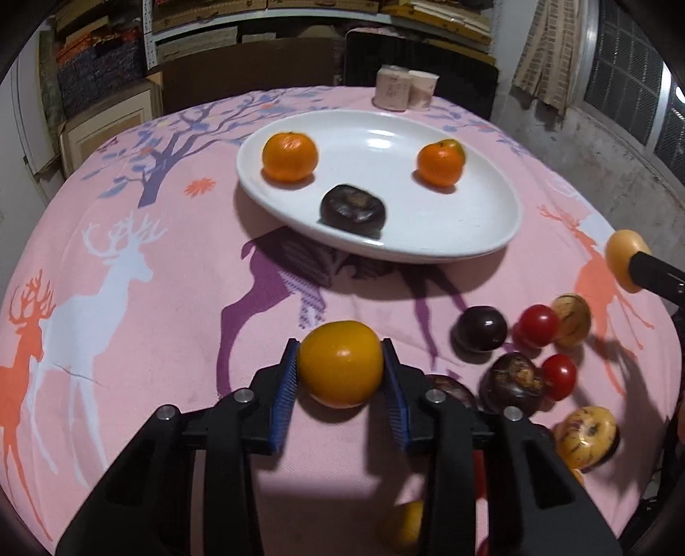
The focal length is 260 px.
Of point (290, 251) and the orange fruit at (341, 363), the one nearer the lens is the orange fruit at (341, 363).
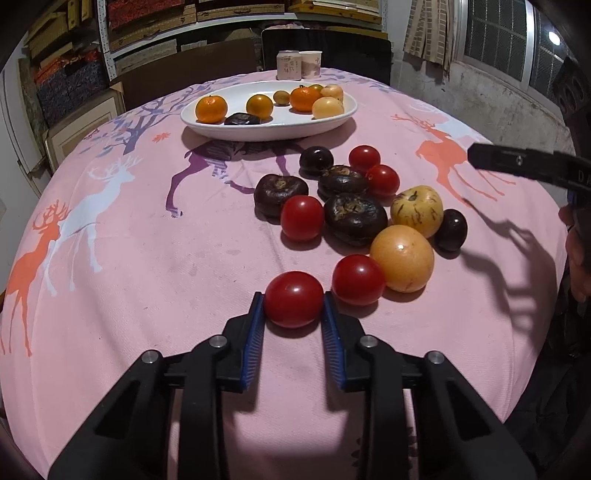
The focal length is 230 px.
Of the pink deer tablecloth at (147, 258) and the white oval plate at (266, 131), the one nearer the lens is the pink deer tablecloth.
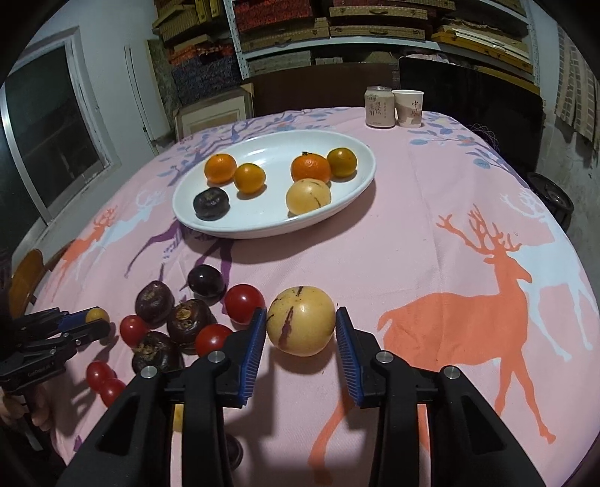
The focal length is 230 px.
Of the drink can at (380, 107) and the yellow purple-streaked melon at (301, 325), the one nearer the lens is the yellow purple-streaked melon.
